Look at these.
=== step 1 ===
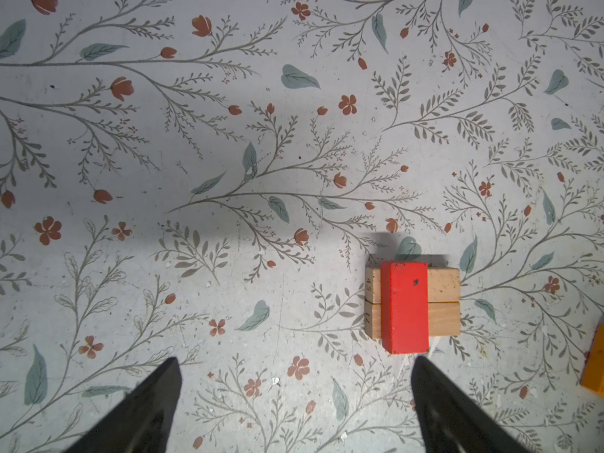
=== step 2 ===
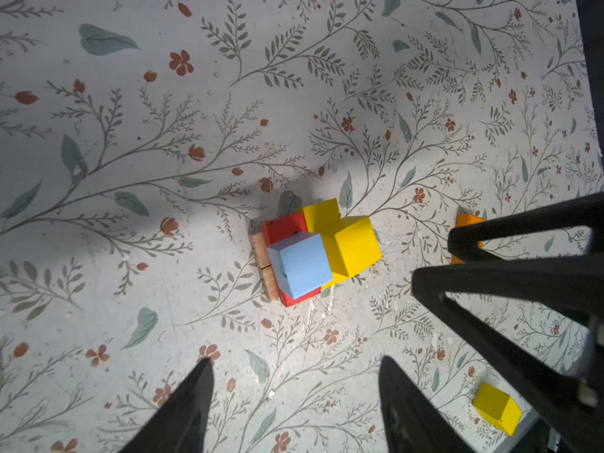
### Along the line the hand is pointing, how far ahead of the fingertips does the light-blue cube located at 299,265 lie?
Roughly 6.6 cm.

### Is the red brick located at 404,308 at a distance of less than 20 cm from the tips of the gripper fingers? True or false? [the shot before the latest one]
true

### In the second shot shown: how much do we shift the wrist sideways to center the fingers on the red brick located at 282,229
For the red brick located at 282,229: 0.7 cm to the left.

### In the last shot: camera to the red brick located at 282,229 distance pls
18.2 cm.

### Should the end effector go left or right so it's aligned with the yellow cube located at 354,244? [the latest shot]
The answer is right.

